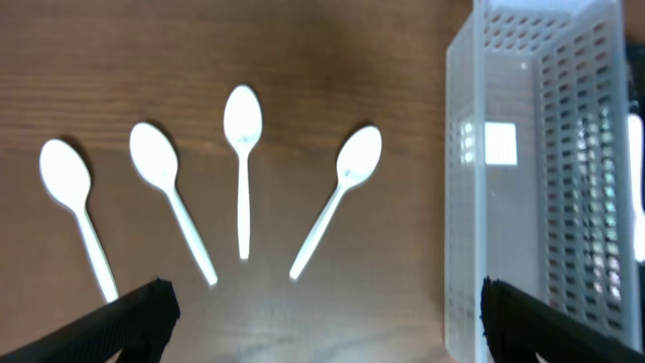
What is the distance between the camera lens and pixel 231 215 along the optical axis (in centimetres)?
32.5

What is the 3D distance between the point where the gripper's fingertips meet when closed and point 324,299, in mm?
243

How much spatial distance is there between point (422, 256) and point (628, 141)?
19.6 cm

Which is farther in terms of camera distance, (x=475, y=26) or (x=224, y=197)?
(x=224, y=197)

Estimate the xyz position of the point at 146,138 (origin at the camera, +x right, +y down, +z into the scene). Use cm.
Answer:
(-17.4, -4.3, 31.7)

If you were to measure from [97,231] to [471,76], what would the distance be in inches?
14.86

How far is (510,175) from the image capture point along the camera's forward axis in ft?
1.137

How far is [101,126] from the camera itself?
0.326 metres

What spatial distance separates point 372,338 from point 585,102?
298 mm

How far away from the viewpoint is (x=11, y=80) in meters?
0.326

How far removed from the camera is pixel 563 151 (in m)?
0.318

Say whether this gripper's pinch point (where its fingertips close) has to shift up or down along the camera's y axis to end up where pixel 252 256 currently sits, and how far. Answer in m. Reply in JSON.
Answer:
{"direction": "down", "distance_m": 0.039}

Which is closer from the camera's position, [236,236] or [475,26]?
[475,26]

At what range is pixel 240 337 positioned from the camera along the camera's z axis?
1.032 ft

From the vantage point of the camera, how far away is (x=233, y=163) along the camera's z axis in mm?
331

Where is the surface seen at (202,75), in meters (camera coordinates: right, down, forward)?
(-0.128, -0.112, 0.339)

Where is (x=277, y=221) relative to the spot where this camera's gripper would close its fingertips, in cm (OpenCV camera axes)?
(-4.7, 0.5, 23.3)

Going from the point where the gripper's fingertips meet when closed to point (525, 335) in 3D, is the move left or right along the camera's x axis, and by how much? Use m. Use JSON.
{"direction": "right", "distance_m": 0.047}

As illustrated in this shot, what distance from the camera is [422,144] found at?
0.348m

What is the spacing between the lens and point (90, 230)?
1.023 feet

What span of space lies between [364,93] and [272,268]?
8.05 inches

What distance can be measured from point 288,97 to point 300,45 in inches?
2.32

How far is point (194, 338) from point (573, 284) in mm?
360

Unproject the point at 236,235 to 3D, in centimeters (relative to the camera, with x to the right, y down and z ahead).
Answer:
(-8.8, 5.2, 32.4)
